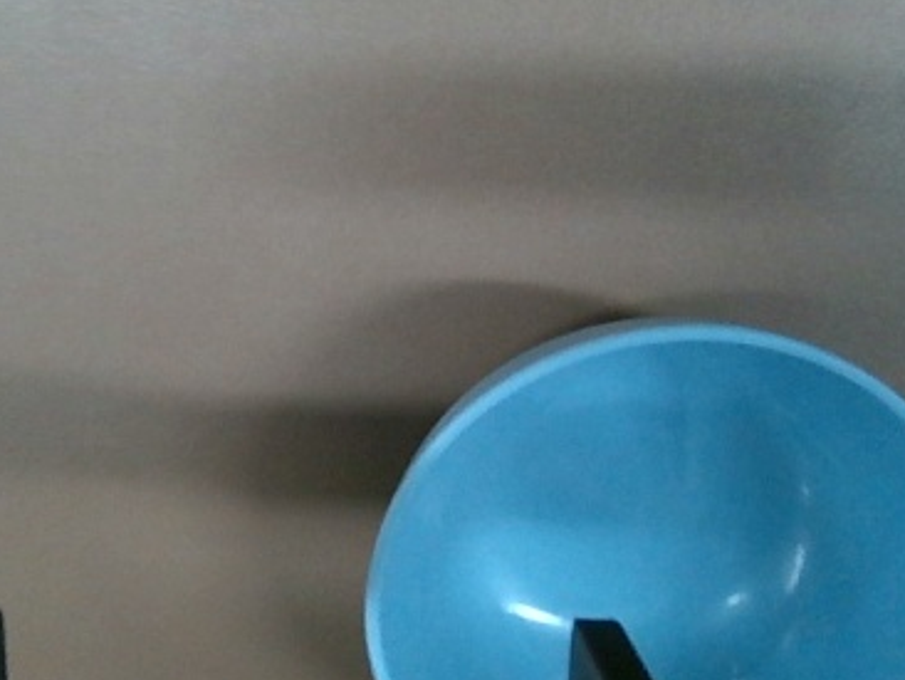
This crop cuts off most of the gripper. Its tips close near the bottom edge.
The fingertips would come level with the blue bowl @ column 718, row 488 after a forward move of 91 mm.
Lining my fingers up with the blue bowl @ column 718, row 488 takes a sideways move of 108 mm to the right.
